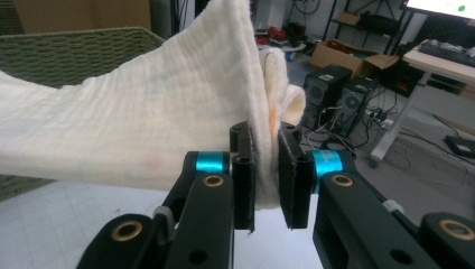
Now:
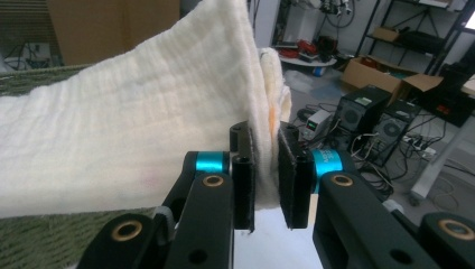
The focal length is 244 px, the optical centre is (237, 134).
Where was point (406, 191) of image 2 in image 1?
[366, 155]
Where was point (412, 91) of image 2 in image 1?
[375, 70]
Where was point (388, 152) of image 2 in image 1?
[350, 123]
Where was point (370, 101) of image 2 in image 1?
[332, 77]
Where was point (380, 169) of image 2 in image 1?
[344, 139]
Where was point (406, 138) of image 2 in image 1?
[367, 111]
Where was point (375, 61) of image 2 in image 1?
[340, 44]
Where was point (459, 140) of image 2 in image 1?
[409, 108]
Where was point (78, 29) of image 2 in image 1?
[46, 18]
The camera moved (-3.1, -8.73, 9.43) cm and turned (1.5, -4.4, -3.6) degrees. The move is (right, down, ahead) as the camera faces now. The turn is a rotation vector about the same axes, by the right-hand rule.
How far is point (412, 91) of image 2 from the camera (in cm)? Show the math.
Same point in image 1: (375, 70)
Lens distortion: small
Without the rotation = (375, 70) rotated by (-1.5, 4.4, 3.6) degrees = (404, 84)
Disparity in x = 404 - 412 = -8 px, too small to triangulate
Estimated depth ≈ 224.1 cm
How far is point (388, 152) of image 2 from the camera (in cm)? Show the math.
Same point in image 1: (350, 123)
Lens distortion: small
Without the rotation = (350, 123) rotated by (-1.5, 4.4, 3.6) degrees = (374, 137)
Disparity in y = 137 - 152 = -15 px
Pixels from centre = 137 - 134 = 3 px
Depth = (focal length * move down - pixels from centre * move ahead) / disparity = (244 * (-8.73) - 3 * 9.43) / (-15) = (-2130.12 - 28.29) / (-15) = -2158.41 / (-15) = 143.9 cm
